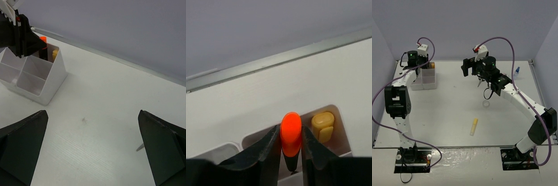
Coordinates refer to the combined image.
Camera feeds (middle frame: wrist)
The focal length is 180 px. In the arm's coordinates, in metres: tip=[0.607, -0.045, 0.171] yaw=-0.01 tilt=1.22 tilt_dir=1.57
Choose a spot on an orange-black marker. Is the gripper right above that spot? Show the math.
Orange-black marker: at (290, 125)
Where the gripper would land: (291, 130)
Offset right in the picture ≈ 0.001 m
Offset up in the picture ≈ -0.002 m
Picture right, in the arm's axes = (cos(yaw), sin(yaw)) = (cos(-0.01), sin(-0.01)) = (1.000, -0.010)
Picture up, in the arm's axes = (-sin(yaw), cos(yaw)) = (0.010, 1.000)
Move = offset right · picture right + offset up · picture up = 0.001 · (1.000, -0.010) + (-0.002) · (0.010, 1.000) = (0.001, -0.002) m
Goal = tip + move = (0.607, -0.045) + (0.001, -0.002) = (0.608, -0.047) m
Length of the move = √(0.001² + (-0.002)²) = 0.002 m
Lined up (within 0.02 m)? 0.002 < 0.02, so yes
